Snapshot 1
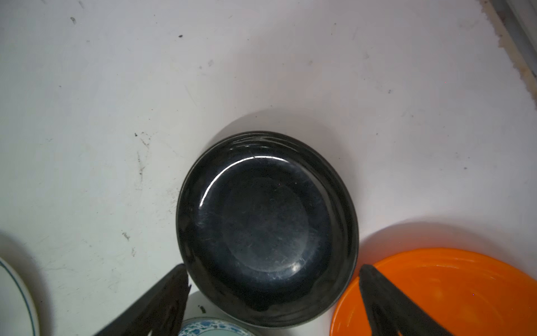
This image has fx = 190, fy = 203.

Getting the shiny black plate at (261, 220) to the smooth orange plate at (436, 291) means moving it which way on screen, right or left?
Right.
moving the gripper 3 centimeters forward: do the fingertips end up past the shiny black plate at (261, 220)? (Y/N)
N.
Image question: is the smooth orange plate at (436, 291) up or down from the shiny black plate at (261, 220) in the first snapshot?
Down.
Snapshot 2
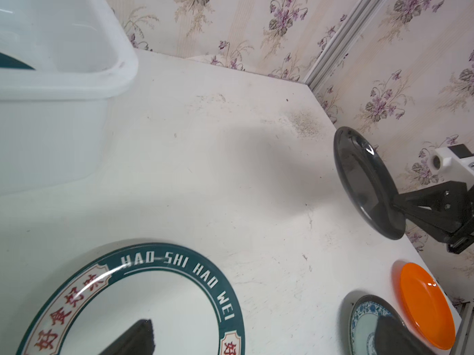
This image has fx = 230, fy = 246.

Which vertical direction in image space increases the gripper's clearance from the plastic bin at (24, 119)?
Down.
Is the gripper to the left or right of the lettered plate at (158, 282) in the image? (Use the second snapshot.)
Right.
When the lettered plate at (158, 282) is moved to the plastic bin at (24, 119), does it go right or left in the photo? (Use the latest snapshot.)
Left.
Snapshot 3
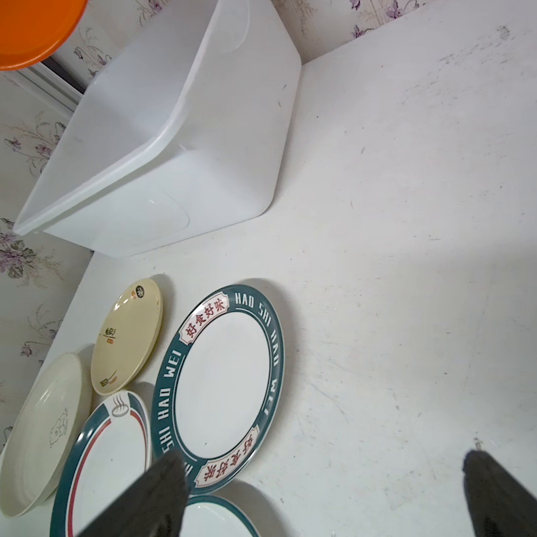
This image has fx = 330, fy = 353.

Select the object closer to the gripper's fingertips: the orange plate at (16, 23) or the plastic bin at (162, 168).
The plastic bin.
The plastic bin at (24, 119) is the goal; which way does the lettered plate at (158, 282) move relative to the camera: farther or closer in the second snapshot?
Closer.
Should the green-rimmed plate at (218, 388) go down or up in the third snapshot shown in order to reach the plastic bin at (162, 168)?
Up.
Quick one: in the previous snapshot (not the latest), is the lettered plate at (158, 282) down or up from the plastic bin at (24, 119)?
Down.
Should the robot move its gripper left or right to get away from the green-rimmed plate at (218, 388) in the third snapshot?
Right.
